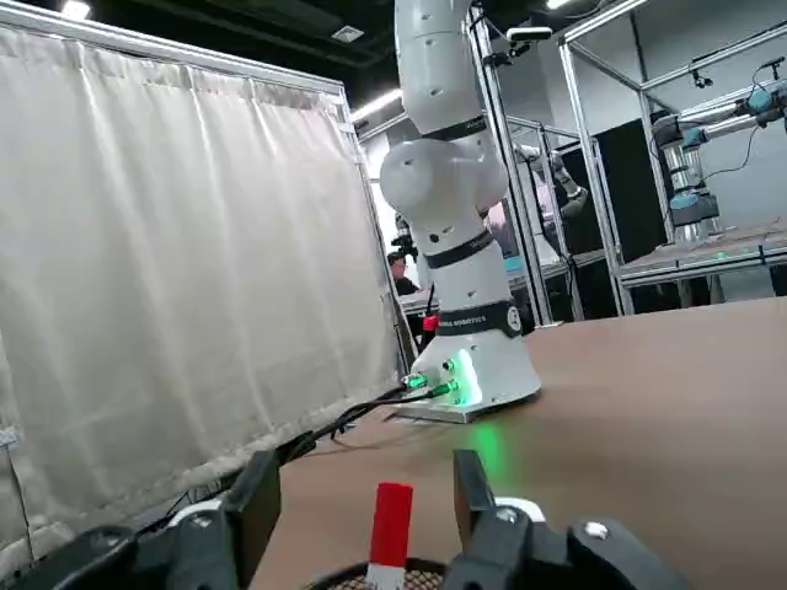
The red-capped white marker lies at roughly 174 mm from the camera.
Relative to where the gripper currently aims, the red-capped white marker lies 7 mm right and 37 mm down.
